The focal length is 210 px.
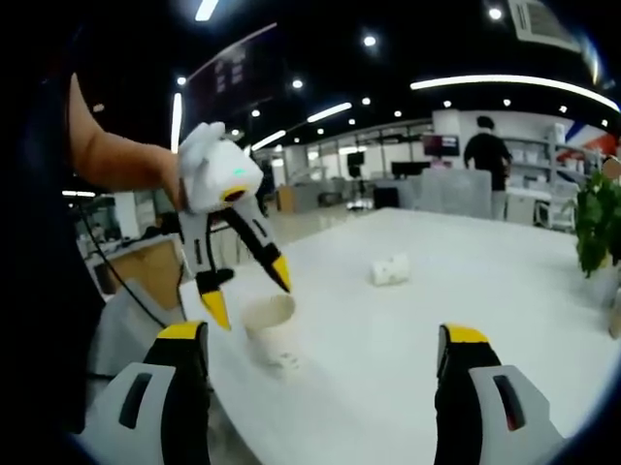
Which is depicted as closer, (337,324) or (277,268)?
(277,268)

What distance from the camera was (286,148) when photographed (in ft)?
19.233

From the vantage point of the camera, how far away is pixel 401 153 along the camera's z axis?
17.804 feet

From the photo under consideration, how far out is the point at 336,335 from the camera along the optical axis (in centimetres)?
31.9

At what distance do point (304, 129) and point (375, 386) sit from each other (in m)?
6.424

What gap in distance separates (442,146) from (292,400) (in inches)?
129.56

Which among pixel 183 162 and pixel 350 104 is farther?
pixel 350 104

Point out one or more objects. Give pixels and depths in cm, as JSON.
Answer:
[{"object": "upright paper cup", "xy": [269, 328], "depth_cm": 20.4}]

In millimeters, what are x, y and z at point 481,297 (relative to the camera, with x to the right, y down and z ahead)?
(339, 132, 321)

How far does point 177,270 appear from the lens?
1.603 meters

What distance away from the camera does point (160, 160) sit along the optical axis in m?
0.180

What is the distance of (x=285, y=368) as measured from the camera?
0.807 ft

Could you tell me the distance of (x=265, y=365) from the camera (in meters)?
0.263

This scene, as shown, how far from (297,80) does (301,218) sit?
325.4cm

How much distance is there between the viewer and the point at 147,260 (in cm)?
140.7

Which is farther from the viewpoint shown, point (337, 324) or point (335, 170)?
point (335, 170)

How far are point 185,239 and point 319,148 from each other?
621.6cm

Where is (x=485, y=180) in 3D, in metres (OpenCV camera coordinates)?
(0.879, -0.293, 0.808)
